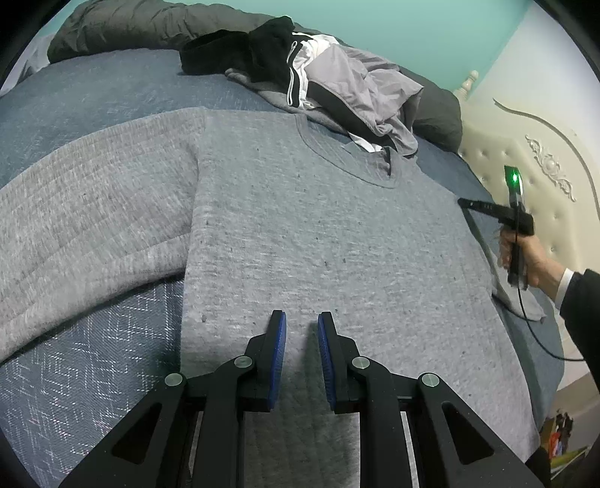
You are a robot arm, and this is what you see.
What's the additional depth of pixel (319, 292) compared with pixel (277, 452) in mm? Roughly 59 millimeters
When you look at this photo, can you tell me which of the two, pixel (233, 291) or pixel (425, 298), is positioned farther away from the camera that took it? Pixel (425, 298)
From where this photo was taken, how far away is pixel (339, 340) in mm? Roughly 95 millimeters
